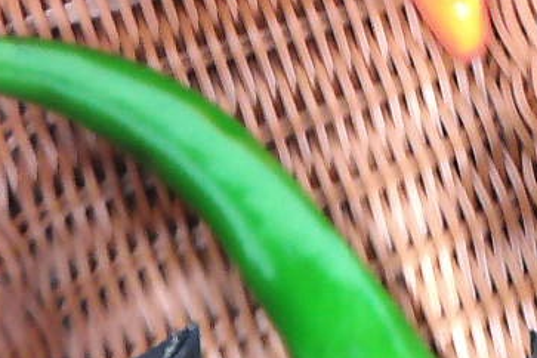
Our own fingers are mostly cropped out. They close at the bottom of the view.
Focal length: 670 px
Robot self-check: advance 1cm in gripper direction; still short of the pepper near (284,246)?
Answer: yep
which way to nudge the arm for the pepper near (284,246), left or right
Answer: left
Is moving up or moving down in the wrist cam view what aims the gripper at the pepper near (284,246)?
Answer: up
